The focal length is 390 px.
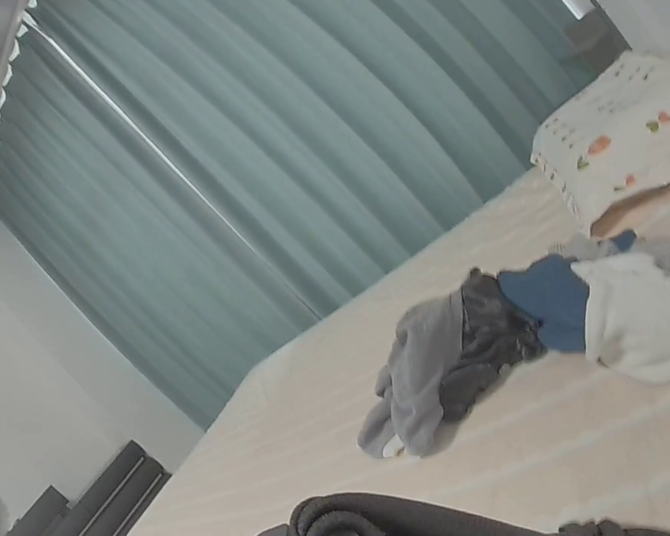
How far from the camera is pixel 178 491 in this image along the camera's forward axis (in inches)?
42.67

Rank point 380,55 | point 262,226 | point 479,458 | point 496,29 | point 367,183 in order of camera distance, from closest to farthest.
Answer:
point 479,458, point 496,29, point 380,55, point 367,183, point 262,226

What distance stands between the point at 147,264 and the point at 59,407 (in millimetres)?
1410

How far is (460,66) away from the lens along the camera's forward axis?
1382 mm

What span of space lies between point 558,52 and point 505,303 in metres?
1.268

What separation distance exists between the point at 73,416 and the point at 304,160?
2.523 m

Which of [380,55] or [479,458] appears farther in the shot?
[380,55]

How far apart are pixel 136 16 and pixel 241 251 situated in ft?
4.259

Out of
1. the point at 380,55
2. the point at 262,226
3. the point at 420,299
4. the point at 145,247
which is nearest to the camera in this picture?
the point at 420,299

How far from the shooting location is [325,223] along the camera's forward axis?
1807 millimetres

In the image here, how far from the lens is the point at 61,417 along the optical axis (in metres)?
2.361

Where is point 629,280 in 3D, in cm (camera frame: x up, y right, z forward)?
(-0.3, 29.6, 34.5)

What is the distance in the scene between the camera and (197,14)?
153.9cm

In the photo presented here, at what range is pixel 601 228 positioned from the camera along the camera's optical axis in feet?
1.915

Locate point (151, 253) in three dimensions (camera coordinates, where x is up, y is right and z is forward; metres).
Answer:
(0.106, -1.092, 2.198)

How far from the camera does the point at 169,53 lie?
64.83 inches

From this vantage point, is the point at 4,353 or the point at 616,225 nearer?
the point at 616,225

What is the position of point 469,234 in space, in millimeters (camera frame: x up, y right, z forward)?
(100, 386, 1113)

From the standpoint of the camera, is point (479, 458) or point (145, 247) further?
point (145, 247)

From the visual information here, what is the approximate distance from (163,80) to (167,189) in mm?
563

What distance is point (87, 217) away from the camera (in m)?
2.235

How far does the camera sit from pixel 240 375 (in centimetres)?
242.2

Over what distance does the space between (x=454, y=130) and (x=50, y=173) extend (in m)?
2.429
